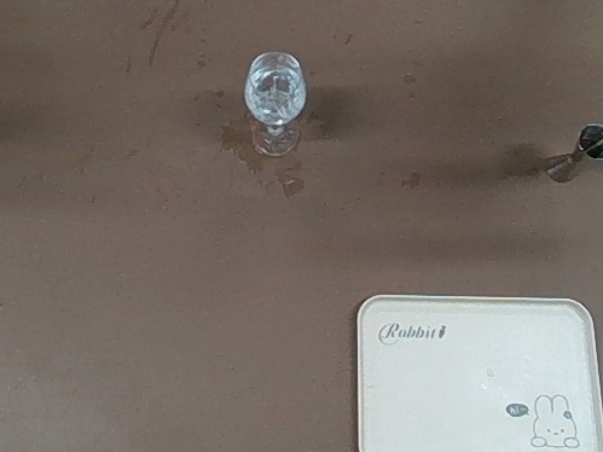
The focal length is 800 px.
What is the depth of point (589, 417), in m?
0.997
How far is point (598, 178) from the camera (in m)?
1.110
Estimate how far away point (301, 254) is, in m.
1.083
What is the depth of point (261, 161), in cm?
113.1
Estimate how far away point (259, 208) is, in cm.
110.7
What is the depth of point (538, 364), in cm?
102.4
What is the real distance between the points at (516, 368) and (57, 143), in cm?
69.5
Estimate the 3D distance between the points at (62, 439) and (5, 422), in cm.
7.7
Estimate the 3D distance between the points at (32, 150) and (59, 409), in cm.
36.2
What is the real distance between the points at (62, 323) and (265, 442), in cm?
30.7
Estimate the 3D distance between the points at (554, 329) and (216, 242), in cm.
45.8
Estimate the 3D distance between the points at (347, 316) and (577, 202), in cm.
35.6
